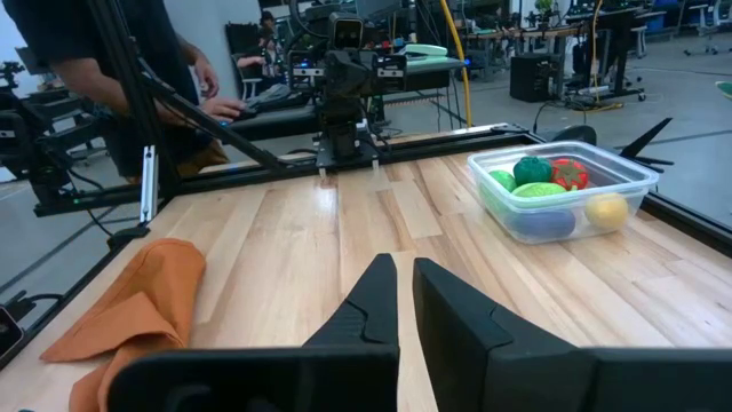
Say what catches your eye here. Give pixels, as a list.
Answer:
- person [164, 44]

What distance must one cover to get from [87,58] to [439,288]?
0.921 meters

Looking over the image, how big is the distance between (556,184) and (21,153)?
0.909 m

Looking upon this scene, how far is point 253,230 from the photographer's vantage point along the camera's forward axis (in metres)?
0.565

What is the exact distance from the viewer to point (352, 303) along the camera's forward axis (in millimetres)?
76

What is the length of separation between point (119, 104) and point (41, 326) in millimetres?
516

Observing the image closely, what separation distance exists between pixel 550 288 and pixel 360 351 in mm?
379

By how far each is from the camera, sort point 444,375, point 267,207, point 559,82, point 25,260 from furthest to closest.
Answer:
1. point 559,82
2. point 25,260
3. point 267,207
4. point 444,375

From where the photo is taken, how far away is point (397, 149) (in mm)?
808

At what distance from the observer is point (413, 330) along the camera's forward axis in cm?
9.2

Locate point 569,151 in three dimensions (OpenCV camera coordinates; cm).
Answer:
(29.7, -8.3, 53.3)

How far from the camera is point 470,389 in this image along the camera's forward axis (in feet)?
0.207

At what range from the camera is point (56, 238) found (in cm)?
270.4

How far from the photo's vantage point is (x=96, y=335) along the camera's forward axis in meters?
0.367

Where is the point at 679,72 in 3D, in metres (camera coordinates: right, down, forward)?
(4.043, -1.741, 4.695)

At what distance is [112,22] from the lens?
61.9 centimetres

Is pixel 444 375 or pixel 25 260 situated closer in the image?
pixel 444 375

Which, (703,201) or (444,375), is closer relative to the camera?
(444,375)
